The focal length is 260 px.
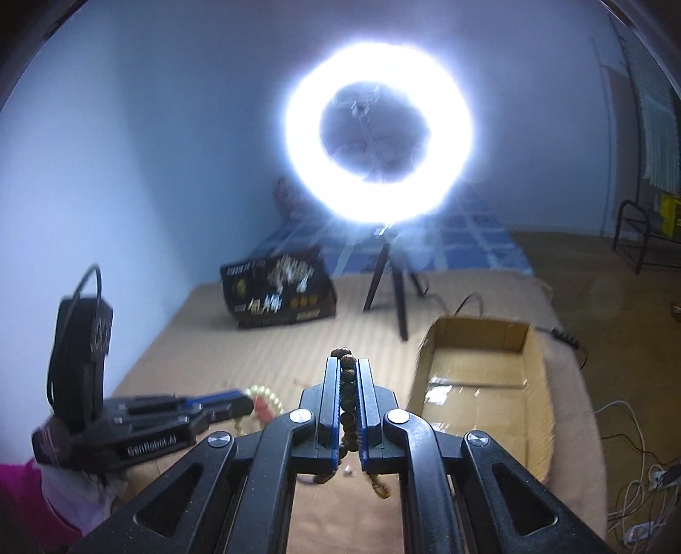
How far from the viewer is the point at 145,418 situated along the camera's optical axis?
0.369 feet

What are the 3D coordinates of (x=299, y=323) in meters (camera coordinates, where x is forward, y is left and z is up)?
(0.560, 0.092, -0.058)

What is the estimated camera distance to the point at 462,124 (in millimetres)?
265

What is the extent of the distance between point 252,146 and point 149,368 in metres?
1.02

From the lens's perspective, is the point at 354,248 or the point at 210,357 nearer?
the point at 210,357

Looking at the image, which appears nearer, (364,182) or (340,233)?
(364,182)

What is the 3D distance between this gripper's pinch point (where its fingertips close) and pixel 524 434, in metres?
0.30

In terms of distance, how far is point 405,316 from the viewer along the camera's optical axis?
1.518 ft

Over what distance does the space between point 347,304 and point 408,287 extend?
14.5 cm

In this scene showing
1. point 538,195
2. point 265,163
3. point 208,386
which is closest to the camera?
point 208,386

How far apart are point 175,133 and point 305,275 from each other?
0.70 meters

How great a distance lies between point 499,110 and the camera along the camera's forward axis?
105.9 centimetres

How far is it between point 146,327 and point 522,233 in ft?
6.60

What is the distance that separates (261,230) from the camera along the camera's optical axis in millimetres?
1142

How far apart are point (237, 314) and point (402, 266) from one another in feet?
1.20

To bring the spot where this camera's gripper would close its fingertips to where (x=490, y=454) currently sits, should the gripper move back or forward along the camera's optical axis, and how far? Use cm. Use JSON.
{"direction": "back", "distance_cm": 7.6}

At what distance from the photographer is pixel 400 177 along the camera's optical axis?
13.91 inches

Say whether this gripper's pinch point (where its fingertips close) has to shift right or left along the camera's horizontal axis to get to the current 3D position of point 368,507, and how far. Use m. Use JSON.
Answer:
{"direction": "right", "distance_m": 0.030}

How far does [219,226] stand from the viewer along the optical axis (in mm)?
888

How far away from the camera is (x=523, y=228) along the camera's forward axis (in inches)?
56.86

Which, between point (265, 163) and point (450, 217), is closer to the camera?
point (450, 217)

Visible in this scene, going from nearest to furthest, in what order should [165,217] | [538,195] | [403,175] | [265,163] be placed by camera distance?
[403,175] < [165,217] < [265,163] < [538,195]

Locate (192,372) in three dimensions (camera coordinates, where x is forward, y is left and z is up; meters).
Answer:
(0.484, 0.325, -0.164)

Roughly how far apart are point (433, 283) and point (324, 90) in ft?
1.51

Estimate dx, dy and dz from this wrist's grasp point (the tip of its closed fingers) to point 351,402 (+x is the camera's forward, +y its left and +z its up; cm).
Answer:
(-2.2, -0.3, -0.9)

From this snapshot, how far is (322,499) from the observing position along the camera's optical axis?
25.2 centimetres

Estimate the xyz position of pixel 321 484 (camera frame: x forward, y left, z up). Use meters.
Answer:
(0.270, 0.026, -0.239)
